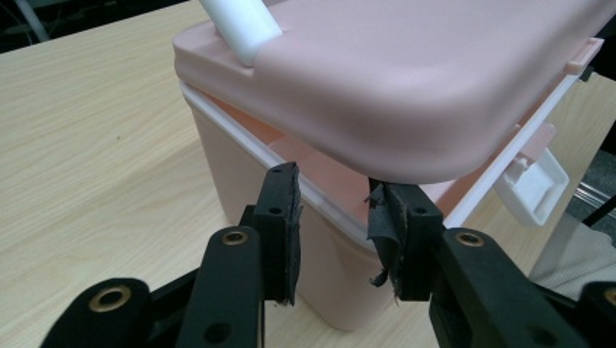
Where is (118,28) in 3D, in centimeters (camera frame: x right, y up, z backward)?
(-28.2, 21.7, -46.5)

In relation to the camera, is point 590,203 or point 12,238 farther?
point 590,203

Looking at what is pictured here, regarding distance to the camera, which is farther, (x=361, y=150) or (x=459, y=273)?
(x=361, y=150)

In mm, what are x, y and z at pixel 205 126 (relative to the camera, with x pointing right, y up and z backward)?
(-56, 26, -172)

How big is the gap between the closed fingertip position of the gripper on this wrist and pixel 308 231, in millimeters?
28

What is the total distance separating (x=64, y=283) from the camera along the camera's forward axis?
221 mm

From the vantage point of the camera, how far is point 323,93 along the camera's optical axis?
8.8 cm

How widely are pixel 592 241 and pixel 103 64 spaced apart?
0.617 metres

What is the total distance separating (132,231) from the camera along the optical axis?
250 millimetres

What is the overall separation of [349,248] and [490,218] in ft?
0.748

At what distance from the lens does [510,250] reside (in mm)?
258

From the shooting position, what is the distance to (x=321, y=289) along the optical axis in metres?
0.177

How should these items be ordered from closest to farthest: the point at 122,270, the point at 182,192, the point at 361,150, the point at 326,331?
the point at 361,150 < the point at 326,331 < the point at 122,270 < the point at 182,192

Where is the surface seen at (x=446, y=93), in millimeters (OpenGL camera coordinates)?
(40, 24, -91)

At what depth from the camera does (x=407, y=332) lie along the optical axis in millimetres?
213

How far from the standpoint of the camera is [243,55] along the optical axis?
123mm

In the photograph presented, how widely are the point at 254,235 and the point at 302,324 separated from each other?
0.167 meters

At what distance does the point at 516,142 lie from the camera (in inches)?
5.59

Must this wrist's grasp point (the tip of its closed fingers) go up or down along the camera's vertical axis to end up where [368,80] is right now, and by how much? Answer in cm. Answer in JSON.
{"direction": "up", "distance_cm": 3.6}

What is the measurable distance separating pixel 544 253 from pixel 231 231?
14.94 inches

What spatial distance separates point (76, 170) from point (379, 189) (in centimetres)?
30.5

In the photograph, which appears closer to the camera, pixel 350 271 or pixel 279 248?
pixel 279 248

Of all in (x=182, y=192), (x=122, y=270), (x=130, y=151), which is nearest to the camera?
(x=122, y=270)

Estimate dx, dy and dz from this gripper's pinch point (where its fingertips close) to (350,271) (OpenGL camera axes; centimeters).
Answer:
(0.7, -3.2, -1.2)

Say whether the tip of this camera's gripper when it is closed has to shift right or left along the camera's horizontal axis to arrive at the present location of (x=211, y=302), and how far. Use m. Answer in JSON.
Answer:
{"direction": "left", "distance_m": 0.026}

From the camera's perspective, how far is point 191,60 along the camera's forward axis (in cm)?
14.8

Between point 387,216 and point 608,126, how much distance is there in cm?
43.9
